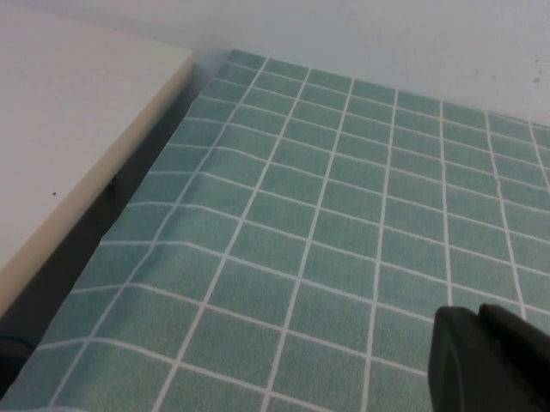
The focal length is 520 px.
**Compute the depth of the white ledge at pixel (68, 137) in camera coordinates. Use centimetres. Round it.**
37 centimetres

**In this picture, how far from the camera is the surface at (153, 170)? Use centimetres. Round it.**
37 centimetres

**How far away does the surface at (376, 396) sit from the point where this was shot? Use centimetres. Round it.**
26 centimetres

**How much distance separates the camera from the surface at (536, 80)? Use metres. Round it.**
0.50 metres

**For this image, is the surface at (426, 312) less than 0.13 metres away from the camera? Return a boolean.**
false

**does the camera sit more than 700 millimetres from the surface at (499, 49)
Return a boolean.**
false

